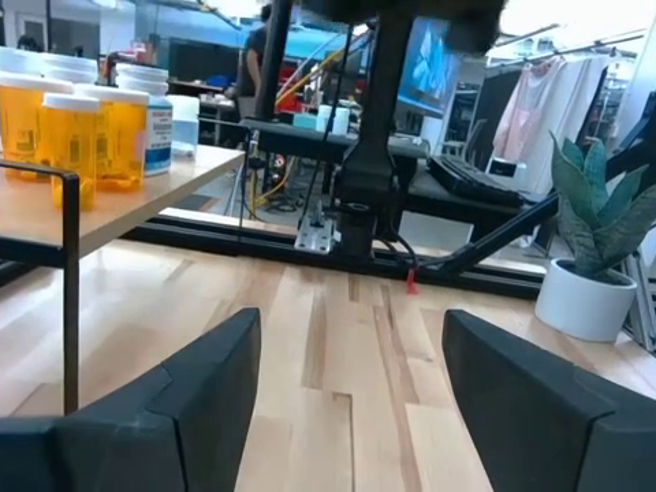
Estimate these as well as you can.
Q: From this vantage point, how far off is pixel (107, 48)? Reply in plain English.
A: About 373.2 centimetres.
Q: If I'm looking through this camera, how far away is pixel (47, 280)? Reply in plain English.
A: Close to 46.1 centimetres.
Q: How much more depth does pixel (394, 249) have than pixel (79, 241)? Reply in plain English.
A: 44.7 centimetres, approximately.
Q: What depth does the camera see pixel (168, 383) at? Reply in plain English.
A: Roughly 6.6 centimetres.
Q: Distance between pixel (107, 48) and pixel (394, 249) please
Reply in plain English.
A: They're about 404.3 centimetres apart.
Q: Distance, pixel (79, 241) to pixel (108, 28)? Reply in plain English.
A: 429.0 centimetres or so.
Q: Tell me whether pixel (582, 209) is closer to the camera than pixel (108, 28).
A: yep
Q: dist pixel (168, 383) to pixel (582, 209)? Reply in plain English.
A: Around 56.1 centimetres.
